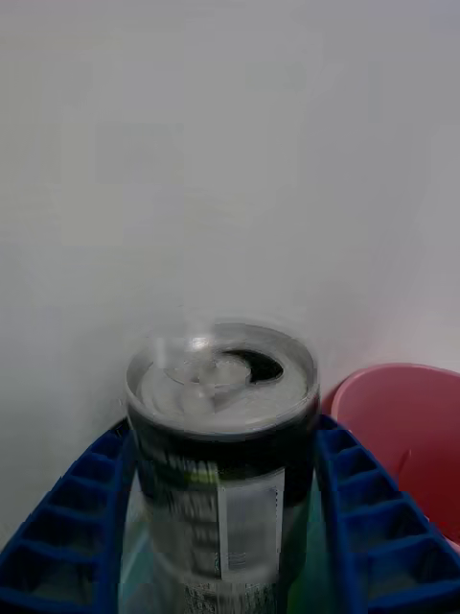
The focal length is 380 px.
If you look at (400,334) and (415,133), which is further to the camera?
(400,334)

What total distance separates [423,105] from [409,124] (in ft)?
0.043

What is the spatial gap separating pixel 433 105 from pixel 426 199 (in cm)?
6.5

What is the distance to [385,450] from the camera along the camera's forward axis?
1.211 ft

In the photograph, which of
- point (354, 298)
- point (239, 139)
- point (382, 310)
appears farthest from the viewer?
point (382, 310)

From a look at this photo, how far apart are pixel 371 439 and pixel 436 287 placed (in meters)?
0.154

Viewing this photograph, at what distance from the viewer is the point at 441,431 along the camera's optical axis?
353 mm

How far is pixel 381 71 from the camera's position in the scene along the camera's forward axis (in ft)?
0.680

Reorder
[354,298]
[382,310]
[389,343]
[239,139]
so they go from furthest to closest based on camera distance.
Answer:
[389,343] > [382,310] > [354,298] > [239,139]

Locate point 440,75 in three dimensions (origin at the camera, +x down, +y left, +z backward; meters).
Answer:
(-0.141, -0.127, -0.225)

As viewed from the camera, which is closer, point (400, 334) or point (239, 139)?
point (239, 139)

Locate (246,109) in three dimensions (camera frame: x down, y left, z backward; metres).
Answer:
(-0.100, -0.009, -0.189)

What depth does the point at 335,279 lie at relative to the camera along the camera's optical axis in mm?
259

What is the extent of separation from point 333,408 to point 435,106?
0.220 metres

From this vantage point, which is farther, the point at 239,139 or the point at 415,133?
the point at 415,133

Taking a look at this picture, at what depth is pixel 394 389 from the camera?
1.132ft

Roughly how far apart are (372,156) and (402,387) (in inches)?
8.42

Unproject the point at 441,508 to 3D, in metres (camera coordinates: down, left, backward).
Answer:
(0.193, -0.206, -0.360)

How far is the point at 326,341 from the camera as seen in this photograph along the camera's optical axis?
280mm

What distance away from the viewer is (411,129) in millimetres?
232

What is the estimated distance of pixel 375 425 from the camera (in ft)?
1.165

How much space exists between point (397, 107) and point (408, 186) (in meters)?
0.055

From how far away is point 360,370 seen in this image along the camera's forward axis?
32.9 centimetres
